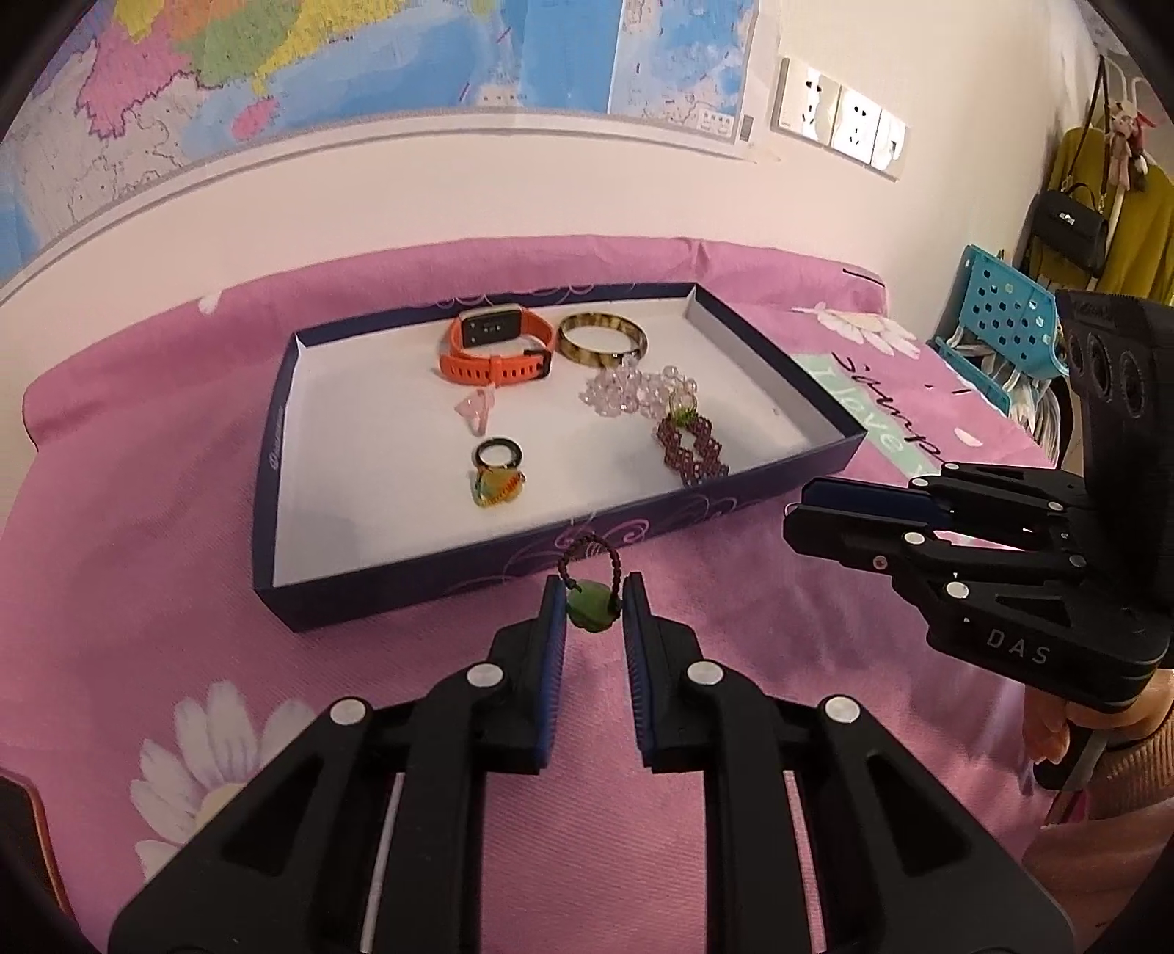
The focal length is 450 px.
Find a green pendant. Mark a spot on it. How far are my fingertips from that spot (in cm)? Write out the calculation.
Where the fingertips would meet: pixel (590, 591), depth ≈ 13.1 cm
Green pendant: pixel (593, 610), depth ≈ 12.2 cm
Ahead = object depth − fingertip depth = 12.2 − 13.1 = -0.9 cm
Right of the fingertips ≈ 0.1 cm
Down from the fingertips ≈ 0.4 cm
Distance = √(ahead² + right² + down²) = √((-0.9)² + 0.1² + 0.4²) = 1.0 cm
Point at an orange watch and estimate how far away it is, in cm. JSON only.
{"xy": [503, 323], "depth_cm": 27.7}
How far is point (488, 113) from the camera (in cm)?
25.4
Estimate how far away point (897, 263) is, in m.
0.526
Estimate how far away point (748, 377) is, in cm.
30.0
